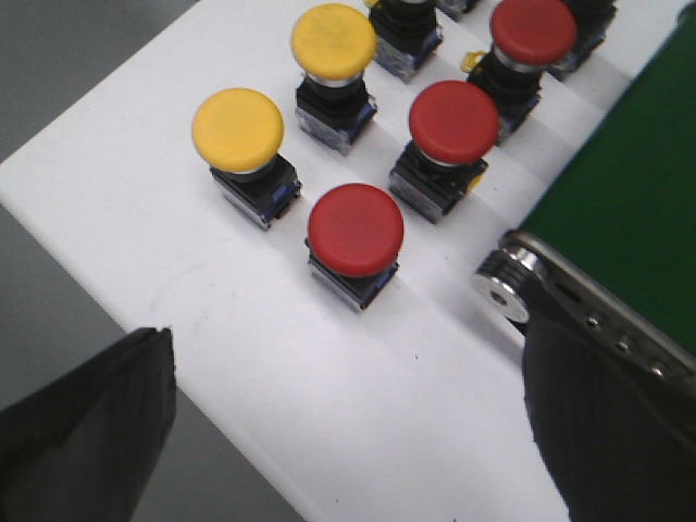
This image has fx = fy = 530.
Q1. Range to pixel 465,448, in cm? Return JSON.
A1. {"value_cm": 25.4}

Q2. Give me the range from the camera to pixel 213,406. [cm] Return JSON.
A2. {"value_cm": 25.8}

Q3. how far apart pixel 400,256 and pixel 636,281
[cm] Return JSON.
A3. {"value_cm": 11.3}

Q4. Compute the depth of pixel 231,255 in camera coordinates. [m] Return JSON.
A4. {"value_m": 0.283}

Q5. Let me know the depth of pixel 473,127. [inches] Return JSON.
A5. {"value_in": 8.8}

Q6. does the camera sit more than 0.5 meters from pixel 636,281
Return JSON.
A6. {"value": false}

